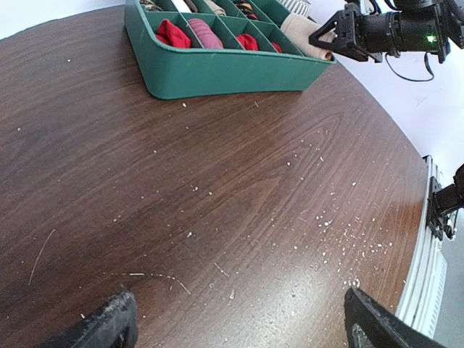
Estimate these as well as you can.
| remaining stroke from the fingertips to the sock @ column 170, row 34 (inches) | 9 |
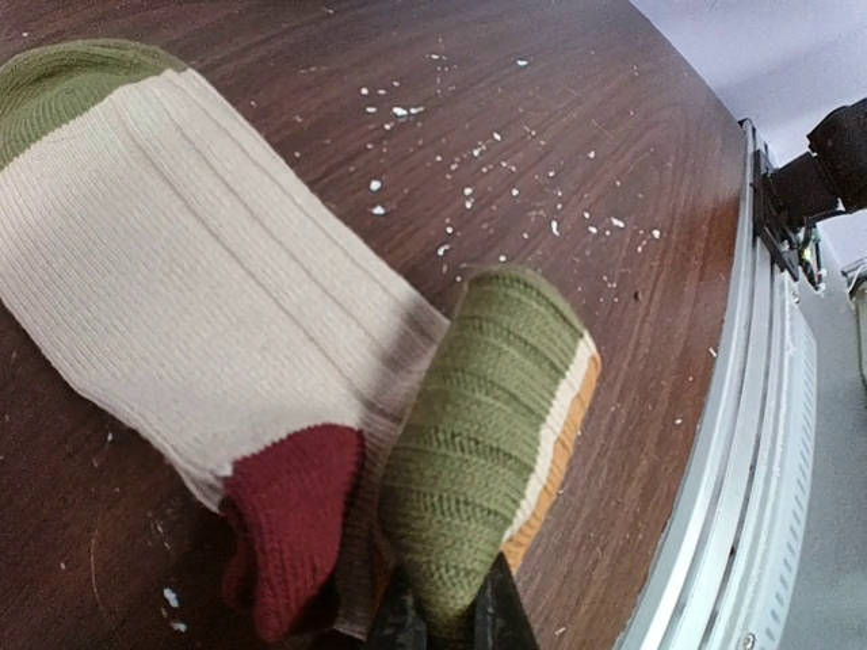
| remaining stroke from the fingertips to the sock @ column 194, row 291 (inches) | 1 |
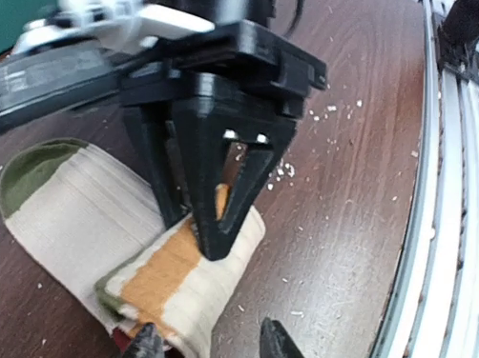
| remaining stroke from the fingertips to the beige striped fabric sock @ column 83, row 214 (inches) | 4 |
